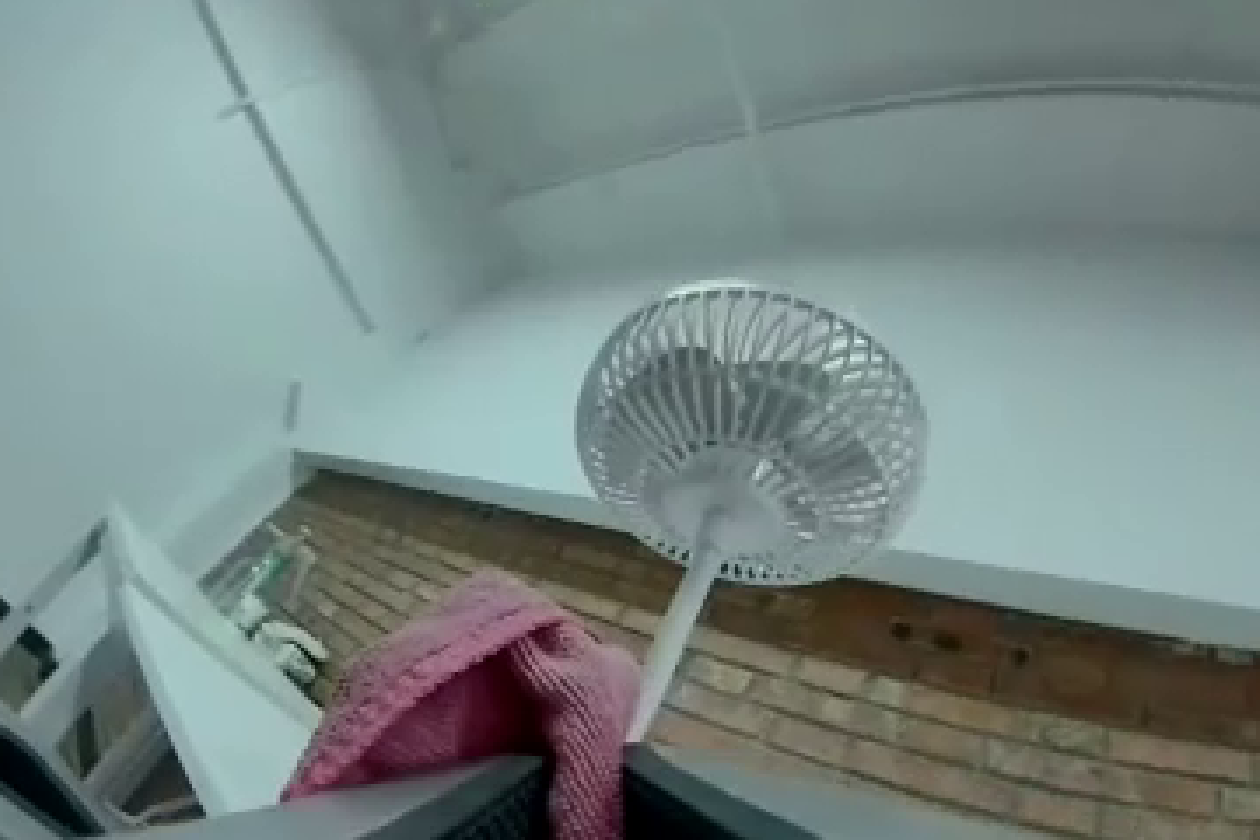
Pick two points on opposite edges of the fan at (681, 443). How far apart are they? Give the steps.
Actual size ~ 11.5 cm
Edge pixels: (603, 347), (792, 581)
Size in the image = sqrt((792 - 603)**2 + (581 - 347)**2) = 301 px
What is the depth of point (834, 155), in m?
1.76
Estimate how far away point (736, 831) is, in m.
0.07
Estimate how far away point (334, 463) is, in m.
1.96
